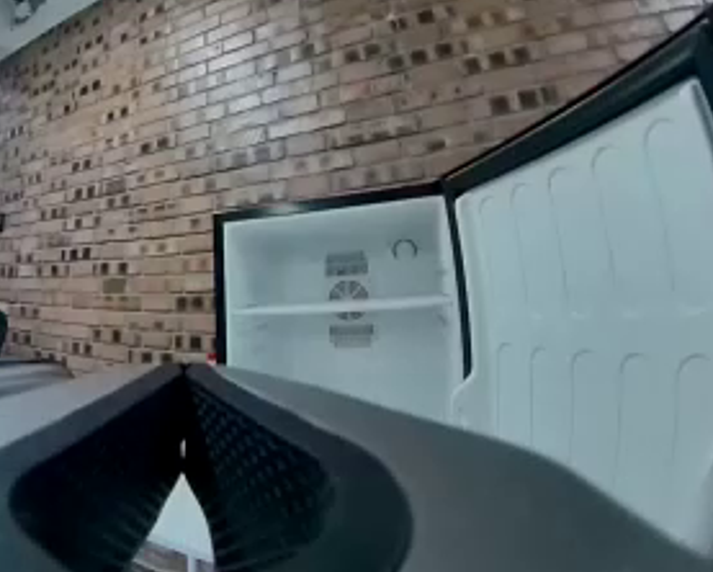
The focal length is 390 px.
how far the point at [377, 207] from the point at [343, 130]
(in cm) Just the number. 48.7
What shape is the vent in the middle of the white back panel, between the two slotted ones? Round, like a wheel
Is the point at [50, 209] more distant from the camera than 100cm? yes
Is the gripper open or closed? The gripper looks closed, with its fingertips touching.
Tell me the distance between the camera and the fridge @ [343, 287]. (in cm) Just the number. 84.0
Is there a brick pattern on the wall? Yes, there is.
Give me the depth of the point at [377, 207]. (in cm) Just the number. 63.4
